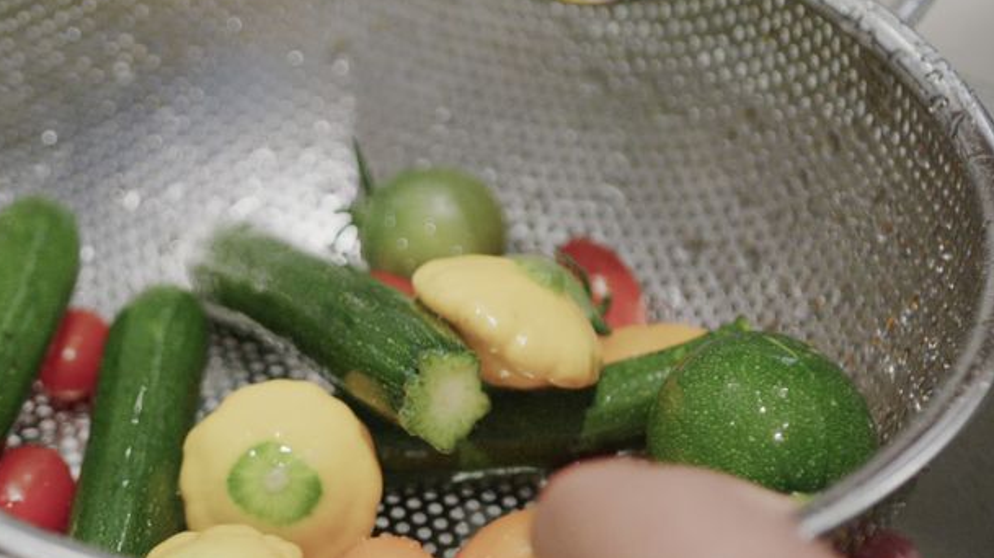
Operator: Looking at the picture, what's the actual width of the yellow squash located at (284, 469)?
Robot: 46 millimetres.
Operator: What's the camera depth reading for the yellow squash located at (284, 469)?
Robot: 526 millimetres.
